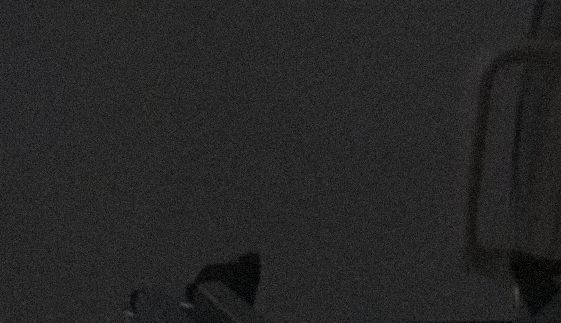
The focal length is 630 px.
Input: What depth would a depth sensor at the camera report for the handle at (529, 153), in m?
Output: It's 0.344 m away.
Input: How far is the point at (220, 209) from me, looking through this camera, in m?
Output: 0.590 m or so.
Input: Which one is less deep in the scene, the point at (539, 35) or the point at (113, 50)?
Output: The point at (539, 35) is closer to the camera.
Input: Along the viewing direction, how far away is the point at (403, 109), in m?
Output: I'd estimate 0.555 m.
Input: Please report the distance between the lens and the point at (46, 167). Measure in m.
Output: It's about 0.602 m away.
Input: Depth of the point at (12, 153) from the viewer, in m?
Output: The depth is 0.603 m.
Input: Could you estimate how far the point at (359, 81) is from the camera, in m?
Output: 0.554 m from the camera.
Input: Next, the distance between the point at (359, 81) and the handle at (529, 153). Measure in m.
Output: roughly 0.232 m
